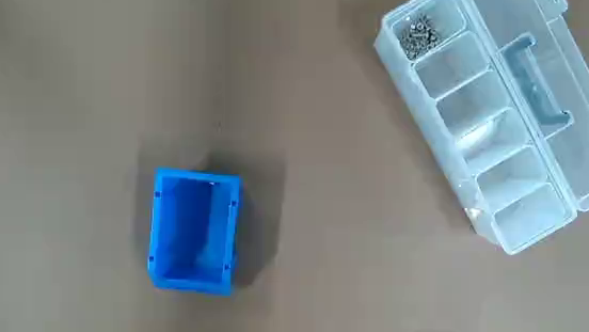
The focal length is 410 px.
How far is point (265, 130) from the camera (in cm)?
62.6
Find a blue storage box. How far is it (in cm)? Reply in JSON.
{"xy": [195, 207], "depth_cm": 63.0}
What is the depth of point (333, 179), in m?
0.634
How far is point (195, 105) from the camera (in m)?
0.621
